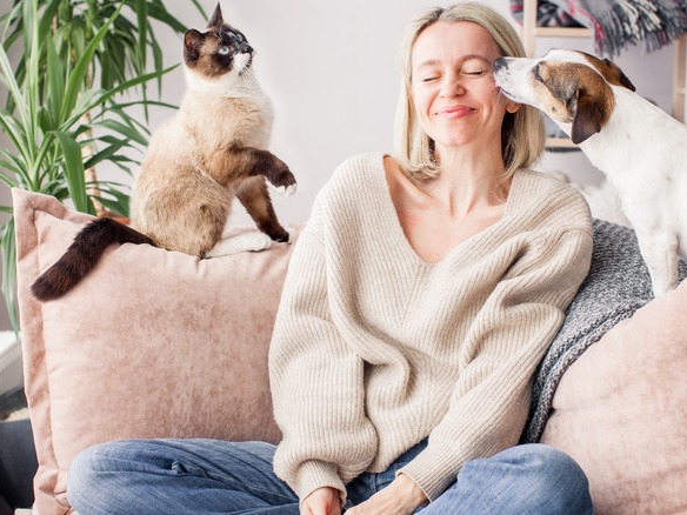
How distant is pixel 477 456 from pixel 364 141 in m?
1.60

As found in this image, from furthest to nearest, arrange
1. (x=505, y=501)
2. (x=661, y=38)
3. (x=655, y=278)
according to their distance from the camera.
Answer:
(x=661, y=38) → (x=655, y=278) → (x=505, y=501)

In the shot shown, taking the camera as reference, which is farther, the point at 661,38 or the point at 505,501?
the point at 661,38

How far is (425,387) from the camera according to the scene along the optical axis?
1.45m

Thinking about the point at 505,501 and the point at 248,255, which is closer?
the point at 505,501

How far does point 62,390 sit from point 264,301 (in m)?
0.39

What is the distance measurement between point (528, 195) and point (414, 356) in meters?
0.36

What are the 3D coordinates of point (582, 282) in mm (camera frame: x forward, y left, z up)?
(1498, -424, -45)

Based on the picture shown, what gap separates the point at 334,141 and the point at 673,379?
1736mm

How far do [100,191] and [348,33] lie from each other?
989 millimetres

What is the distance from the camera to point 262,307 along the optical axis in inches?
62.8

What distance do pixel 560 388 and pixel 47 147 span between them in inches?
47.7

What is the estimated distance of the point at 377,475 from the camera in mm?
1426

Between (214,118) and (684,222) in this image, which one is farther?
(214,118)

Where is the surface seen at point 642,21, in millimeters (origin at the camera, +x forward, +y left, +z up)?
(2476, -879, 693)

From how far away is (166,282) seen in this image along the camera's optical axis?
5.12ft

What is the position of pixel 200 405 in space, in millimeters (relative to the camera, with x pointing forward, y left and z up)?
(1529, 255, -263)

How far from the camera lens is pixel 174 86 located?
2.68 m

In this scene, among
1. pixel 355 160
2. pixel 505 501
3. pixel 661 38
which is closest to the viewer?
pixel 505 501

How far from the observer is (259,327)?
5.20 ft

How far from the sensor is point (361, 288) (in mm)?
1501

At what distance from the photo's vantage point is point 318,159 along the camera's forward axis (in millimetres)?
2770

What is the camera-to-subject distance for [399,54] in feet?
5.39
